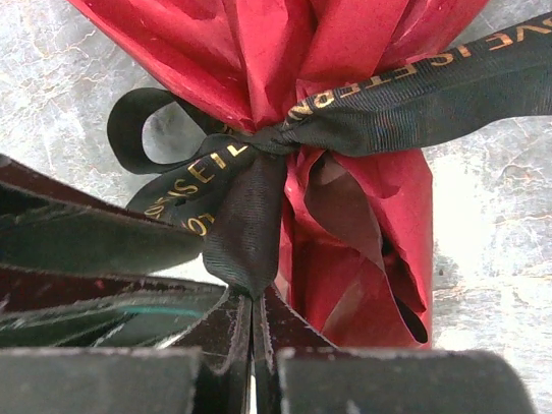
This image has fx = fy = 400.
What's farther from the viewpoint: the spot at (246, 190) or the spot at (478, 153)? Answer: the spot at (478, 153)
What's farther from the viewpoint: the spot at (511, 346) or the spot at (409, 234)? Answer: the spot at (511, 346)
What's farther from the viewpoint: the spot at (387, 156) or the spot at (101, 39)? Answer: the spot at (101, 39)
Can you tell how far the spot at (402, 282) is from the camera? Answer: 0.144 m
